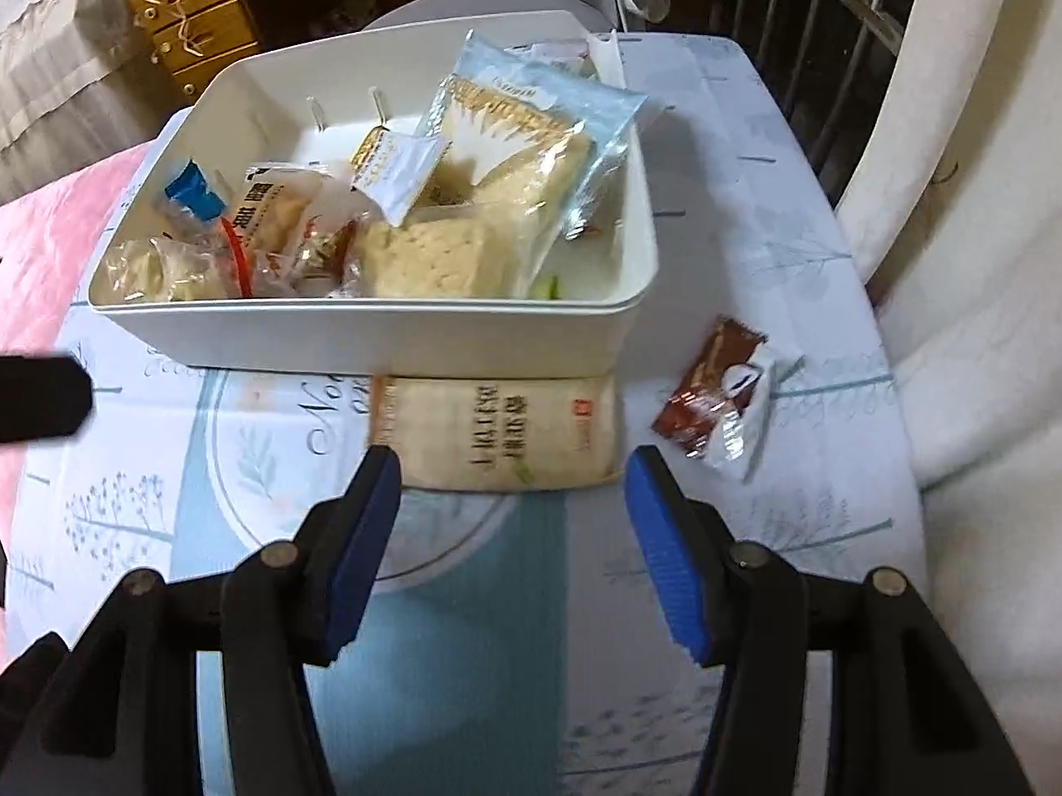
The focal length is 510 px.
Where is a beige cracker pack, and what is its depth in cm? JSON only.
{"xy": [501, 432], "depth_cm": 24.0}
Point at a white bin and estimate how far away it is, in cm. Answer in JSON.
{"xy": [379, 325], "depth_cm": 20.9}
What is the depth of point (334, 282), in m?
0.268
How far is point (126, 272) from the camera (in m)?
0.239
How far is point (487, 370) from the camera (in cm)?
24.9
